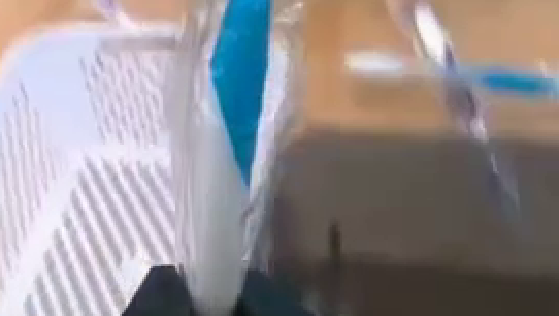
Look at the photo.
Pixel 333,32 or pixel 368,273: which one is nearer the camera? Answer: pixel 368,273
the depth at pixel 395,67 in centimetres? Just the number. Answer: 42.8
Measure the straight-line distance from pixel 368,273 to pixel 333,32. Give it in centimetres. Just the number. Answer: 18.8
